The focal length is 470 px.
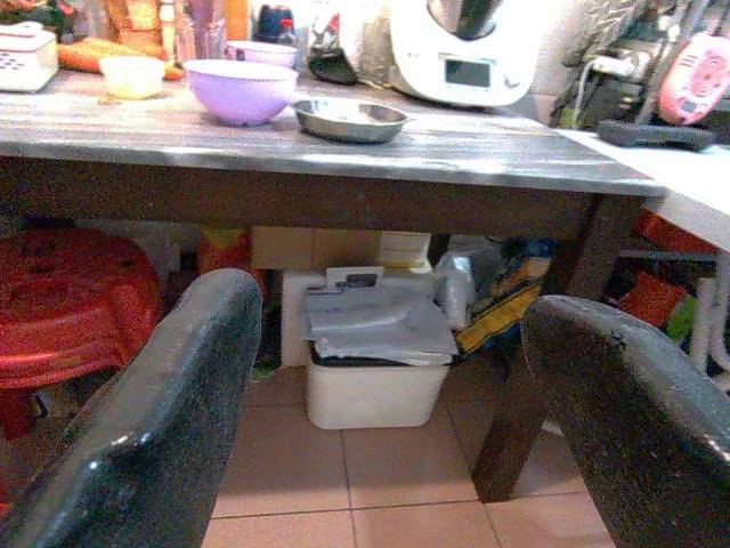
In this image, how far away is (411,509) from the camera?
94.7 centimetres

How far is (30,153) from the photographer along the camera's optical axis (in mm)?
458

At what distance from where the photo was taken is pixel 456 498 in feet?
3.222

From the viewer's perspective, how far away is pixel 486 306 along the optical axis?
1.143 meters

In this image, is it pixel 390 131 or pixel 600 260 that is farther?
pixel 600 260

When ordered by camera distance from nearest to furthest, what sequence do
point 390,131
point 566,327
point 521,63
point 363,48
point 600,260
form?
1. point 566,327
2. point 390,131
3. point 600,260
4. point 521,63
5. point 363,48

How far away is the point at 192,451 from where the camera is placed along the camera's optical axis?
66 millimetres

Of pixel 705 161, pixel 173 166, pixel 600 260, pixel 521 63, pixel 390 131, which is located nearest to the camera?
pixel 173 166

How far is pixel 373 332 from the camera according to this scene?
101.1 cm

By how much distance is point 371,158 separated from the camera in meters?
0.530

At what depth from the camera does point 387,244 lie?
1.153 metres

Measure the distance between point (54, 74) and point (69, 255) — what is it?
28.0cm

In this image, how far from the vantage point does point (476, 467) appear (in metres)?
0.997

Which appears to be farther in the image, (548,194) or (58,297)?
(58,297)

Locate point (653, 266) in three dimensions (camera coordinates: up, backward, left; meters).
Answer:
(0.018, -1.126, -0.693)

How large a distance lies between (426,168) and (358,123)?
98 millimetres

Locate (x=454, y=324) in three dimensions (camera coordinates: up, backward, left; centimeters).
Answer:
(-12.6, -114.6, -21.0)

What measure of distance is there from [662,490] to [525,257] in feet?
3.528

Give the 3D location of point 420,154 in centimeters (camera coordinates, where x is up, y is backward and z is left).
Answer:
(14.6, -56.8, -6.2)

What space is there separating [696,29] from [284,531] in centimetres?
121.4

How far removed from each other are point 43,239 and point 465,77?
82.0 cm

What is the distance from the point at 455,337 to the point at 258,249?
0.540m

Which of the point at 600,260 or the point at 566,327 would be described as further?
the point at 600,260
